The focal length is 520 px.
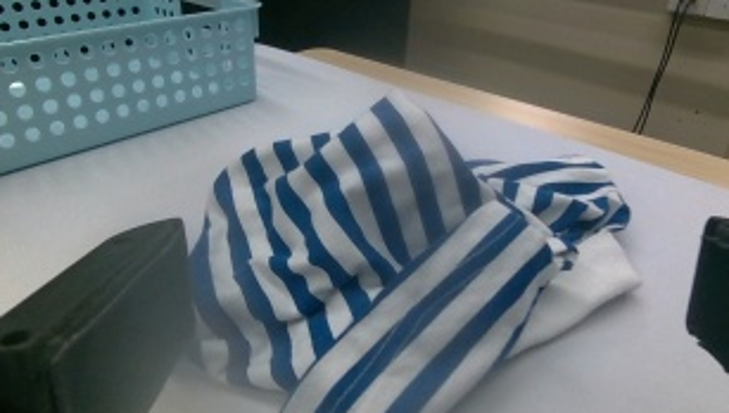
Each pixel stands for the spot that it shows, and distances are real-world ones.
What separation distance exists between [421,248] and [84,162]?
0.271m

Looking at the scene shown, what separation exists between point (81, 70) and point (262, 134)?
127 millimetres

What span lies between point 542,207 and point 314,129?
211mm

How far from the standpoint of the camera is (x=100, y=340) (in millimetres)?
64

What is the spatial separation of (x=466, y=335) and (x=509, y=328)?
0.019 meters

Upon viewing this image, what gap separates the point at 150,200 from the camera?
32.3 centimetres

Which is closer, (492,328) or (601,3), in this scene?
(492,328)

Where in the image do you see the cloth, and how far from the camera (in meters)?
(390,274), 0.209 meters

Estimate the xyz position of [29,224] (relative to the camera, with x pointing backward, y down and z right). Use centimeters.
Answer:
(-30.3, 1.0, -19.0)

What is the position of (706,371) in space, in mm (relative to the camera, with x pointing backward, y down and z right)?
(-202, 68, 140)

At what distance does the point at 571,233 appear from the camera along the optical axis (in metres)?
0.261

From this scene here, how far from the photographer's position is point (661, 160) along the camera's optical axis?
0.413 meters

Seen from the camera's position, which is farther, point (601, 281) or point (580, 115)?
point (580, 115)

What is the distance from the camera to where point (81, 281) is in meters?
0.070

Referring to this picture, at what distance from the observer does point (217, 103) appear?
17.37 inches

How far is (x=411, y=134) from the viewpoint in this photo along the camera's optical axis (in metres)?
0.213

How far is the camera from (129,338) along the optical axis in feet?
0.232

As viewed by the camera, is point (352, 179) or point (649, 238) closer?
point (352, 179)
